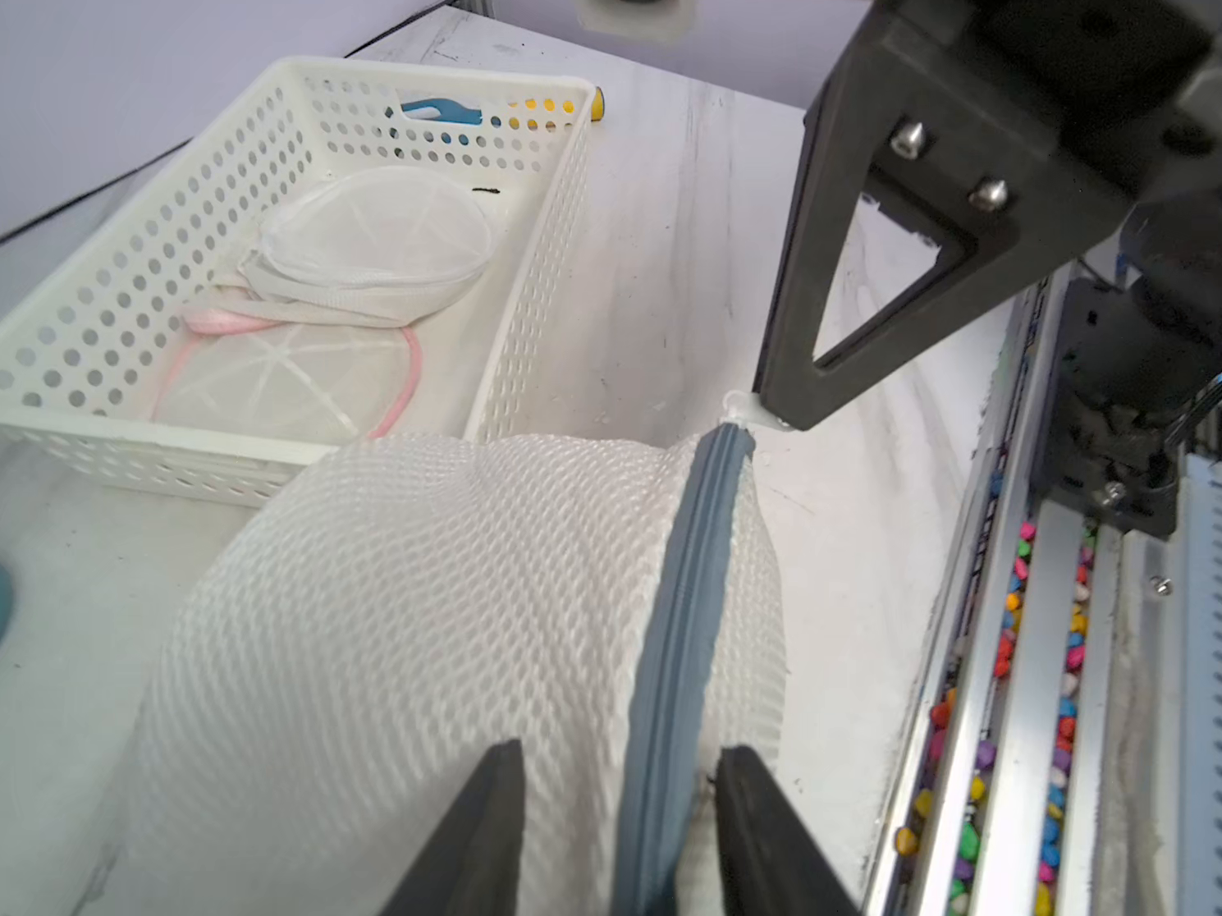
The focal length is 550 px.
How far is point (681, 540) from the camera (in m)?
0.108
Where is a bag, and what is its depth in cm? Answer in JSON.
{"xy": [462, 595], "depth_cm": 11.8}
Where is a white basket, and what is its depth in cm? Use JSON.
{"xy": [62, 376], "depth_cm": 30.1}
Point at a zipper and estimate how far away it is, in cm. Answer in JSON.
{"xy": [686, 616], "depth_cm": 9.8}
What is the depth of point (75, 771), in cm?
24.5
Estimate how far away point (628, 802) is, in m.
0.085
